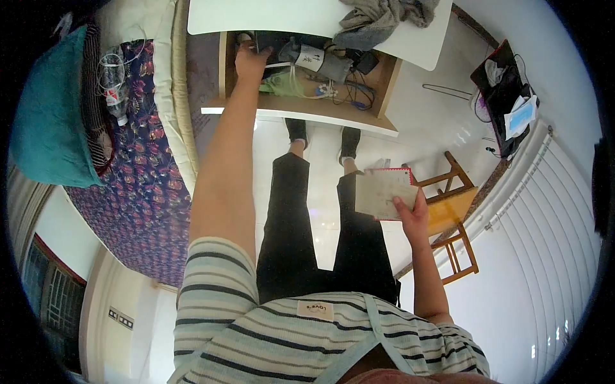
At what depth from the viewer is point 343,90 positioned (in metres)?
0.443

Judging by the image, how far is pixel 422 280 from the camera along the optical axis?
329mm

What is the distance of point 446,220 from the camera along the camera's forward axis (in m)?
1.016

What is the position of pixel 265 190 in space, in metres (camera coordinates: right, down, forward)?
(-0.188, 0.011, 0.838)

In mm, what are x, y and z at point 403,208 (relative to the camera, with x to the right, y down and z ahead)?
(183, 39, 346)

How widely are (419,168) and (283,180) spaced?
862 millimetres

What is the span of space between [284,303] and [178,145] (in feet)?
1.524

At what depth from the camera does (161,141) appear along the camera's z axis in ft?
1.326

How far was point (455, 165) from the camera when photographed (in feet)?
2.896

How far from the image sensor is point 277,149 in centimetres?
83.2

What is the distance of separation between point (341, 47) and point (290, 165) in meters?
0.423

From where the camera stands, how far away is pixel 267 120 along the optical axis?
84.3cm

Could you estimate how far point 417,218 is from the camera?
0.332 m

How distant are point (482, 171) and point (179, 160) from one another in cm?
175.7

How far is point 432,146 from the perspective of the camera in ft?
4.195

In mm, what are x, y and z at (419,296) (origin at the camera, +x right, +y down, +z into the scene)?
(240, 235, 328)
